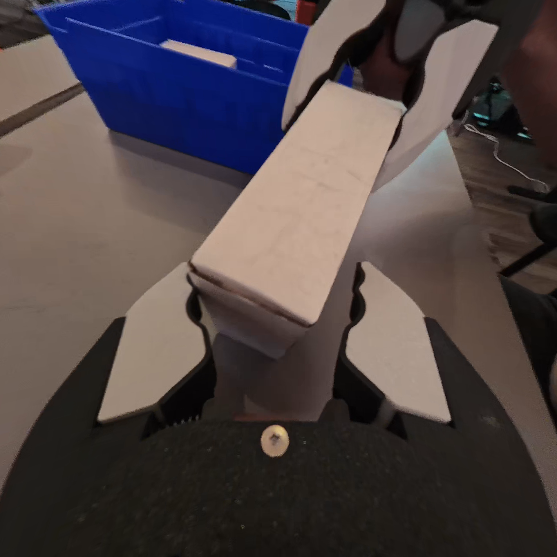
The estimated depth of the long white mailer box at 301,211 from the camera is 0.101 m.
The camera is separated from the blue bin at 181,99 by 0.240 m.
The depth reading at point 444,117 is 0.132 m.
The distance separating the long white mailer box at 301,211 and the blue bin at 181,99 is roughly 0.235 m.
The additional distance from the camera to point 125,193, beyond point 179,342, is 0.173 m.
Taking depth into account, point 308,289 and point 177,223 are 0.197 m apart.
